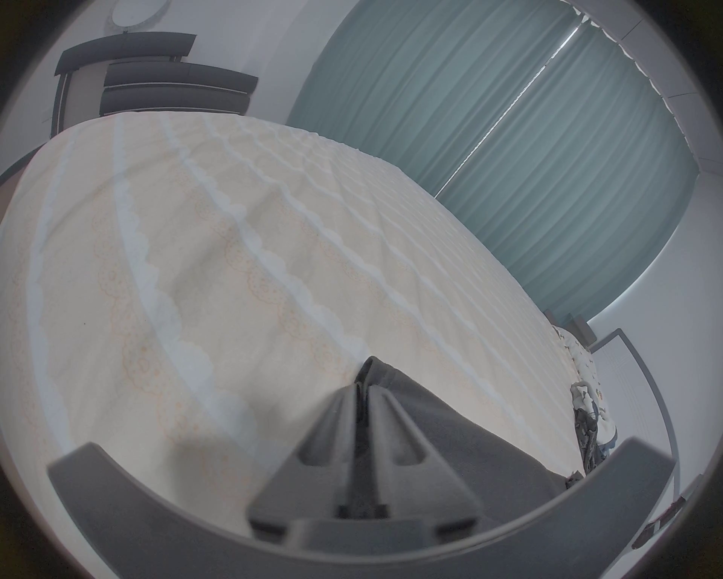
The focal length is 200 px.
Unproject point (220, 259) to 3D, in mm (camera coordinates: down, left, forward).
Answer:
(-19, 90, 107)

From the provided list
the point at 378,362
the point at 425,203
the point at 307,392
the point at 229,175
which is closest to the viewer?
the point at 307,392

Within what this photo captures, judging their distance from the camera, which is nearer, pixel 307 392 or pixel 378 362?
pixel 307 392

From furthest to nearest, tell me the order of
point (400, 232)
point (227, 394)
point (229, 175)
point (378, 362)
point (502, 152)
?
point (502, 152), point (400, 232), point (229, 175), point (378, 362), point (227, 394)

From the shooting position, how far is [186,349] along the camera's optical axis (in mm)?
70

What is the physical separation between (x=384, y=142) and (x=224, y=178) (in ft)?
5.096

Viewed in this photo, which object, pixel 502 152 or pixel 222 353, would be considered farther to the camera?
pixel 502 152

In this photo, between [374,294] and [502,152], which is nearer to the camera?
[374,294]

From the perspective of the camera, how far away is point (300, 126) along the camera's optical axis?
4.992 ft

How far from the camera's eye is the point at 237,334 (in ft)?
0.294

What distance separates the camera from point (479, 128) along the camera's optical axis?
0.938m

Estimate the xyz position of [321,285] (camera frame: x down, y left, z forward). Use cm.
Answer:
(-0.3, 2.9, 14.4)

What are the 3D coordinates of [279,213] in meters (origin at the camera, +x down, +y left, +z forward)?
(-0.072, 0.077, 0.169)

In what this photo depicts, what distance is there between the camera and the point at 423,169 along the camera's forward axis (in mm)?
1247

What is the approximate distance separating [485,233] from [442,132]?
0.782m

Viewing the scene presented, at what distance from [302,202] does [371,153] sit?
1.536 metres

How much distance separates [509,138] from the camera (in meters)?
0.876

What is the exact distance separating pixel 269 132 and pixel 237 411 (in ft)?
1.581

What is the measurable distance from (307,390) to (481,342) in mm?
230

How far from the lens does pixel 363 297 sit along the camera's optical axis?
16.0 centimetres

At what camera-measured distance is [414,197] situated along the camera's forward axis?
61.4cm

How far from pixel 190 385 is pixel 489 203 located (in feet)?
5.202

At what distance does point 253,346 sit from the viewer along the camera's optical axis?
0.300 feet
